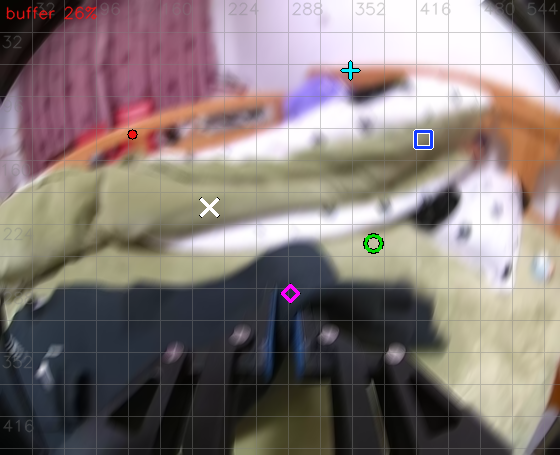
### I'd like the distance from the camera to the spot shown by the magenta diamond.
~0.115m

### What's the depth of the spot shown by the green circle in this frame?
~0.342m

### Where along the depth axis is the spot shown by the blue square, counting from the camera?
~0.313m

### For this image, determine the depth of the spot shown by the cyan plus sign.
~0.691m

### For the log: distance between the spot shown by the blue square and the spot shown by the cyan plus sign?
~0.660m

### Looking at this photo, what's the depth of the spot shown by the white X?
~0.330m

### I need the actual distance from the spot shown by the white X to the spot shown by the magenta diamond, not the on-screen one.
~0.261m

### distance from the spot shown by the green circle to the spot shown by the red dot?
~0.871m

